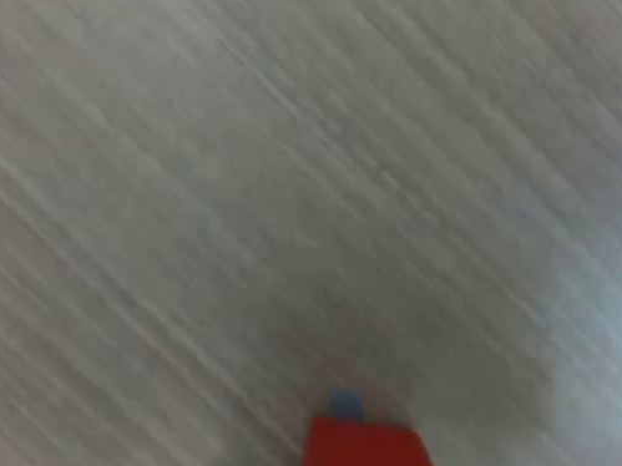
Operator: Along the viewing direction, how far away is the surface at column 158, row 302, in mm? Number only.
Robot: 171
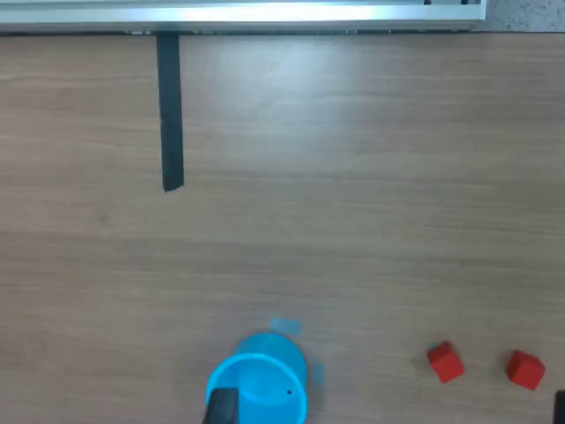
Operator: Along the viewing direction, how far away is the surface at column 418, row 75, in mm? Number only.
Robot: 513
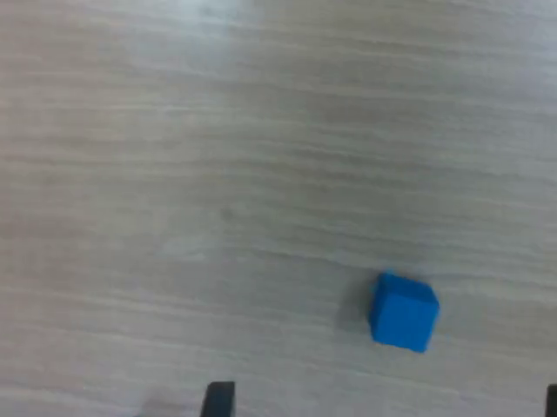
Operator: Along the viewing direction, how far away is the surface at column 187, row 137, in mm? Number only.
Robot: 261
